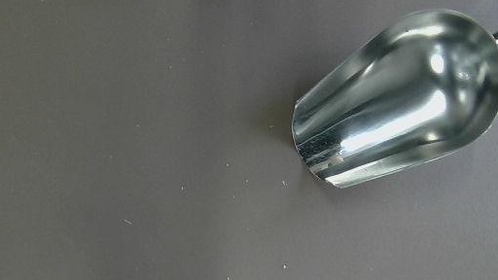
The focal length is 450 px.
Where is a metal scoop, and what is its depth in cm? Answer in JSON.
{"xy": [402, 96], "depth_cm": 31.7}
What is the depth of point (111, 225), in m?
0.334
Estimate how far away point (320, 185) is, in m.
0.340
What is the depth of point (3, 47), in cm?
33.1
